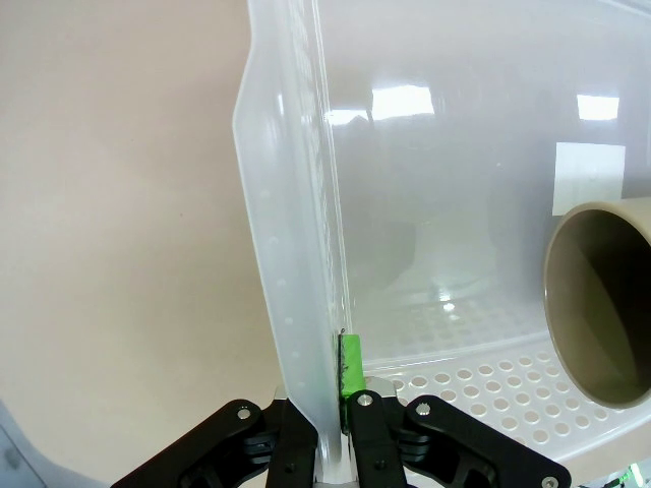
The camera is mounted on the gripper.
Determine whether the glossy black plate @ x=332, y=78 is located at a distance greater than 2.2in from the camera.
not in the image
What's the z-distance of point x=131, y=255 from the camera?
approx. 8.4in
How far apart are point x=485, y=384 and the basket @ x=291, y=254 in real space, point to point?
approx. 6.8in
